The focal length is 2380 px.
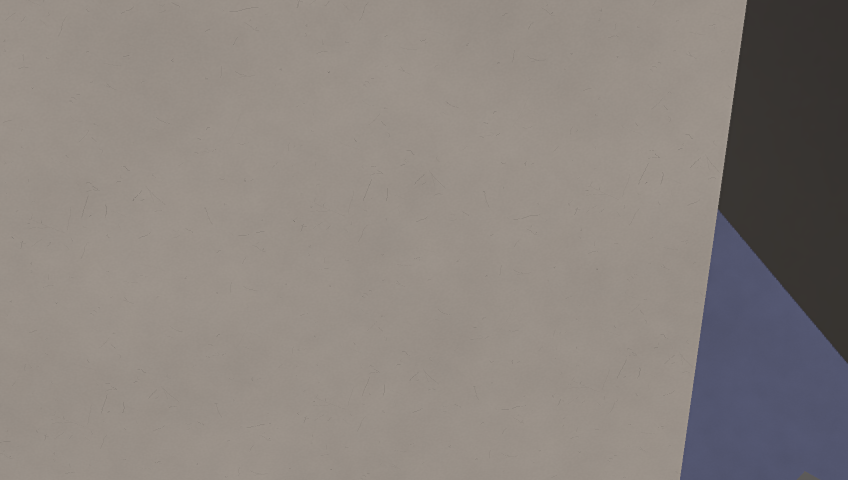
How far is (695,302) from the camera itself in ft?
2.365

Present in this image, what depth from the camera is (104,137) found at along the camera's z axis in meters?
0.652

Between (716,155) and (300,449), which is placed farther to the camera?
(300,449)

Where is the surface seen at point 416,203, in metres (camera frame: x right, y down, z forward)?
(-0.002, -0.010, 0.681)

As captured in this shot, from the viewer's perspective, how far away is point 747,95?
205.6 cm

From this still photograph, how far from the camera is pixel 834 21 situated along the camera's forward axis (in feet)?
6.197

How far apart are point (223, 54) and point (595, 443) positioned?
7.83 inches

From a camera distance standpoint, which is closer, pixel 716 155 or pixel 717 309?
pixel 716 155

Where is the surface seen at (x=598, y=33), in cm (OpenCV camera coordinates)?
(4.7, -5.6, 64.7)

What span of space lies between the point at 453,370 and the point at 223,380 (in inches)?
2.77

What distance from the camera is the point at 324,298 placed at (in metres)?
0.702

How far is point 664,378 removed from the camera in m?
0.742

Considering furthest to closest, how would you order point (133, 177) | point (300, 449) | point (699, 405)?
point (699, 405) → point (300, 449) → point (133, 177)

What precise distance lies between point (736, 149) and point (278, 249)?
1454mm

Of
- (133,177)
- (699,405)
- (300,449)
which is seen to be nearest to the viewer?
(133,177)

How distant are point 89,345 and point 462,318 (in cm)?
11.1

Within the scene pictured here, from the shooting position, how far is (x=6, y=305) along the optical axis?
2.261ft

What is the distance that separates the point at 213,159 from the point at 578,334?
0.133 m

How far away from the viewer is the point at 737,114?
6.833 ft

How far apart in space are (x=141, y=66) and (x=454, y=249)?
11.4 centimetres

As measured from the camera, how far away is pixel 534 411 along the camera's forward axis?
0.745 meters

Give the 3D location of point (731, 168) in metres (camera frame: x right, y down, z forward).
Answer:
(0.274, -0.064, 2.121)
